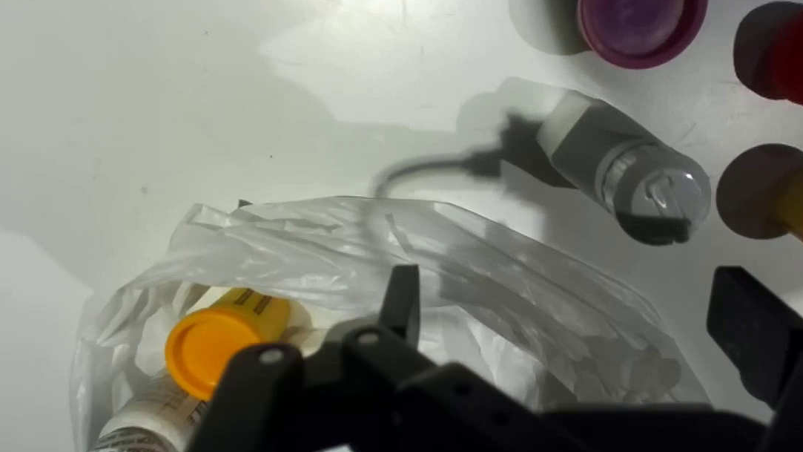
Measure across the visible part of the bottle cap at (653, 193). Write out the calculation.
Actual size ≈ 3.6 cm
Edge pixels: (607, 170), (703, 219)
Apparent size = √((703 - 607)² + (219 - 170)²) = 108 px
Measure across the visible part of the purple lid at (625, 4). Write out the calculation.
Actual size ≈ 5.1 cm
Edge pixels: (577, 4), (706, 4)
Apparent size = 706 - 577 = 129 px
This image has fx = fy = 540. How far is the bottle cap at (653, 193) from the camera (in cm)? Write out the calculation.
Distance = focal length · actual size / apparent size = 540 · 3.6 / 108 = 18.0 cm
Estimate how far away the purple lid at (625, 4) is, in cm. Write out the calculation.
Distance = focal length · actual size / apparent size = 540 · 5.1 / 129 = 21.3 cm
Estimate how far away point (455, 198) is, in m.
0.300
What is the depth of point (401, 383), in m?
0.094
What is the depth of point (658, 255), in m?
0.306
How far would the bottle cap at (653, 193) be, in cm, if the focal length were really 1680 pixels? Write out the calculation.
Distance = focal length · actual size / apparent size = 1680 · 3.6 / 108 = 56.0 cm
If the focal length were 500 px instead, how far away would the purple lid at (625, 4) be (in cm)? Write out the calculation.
Distance = focal length · actual size / apparent size = 500 · 5.1 / 129 = 19.8 cm
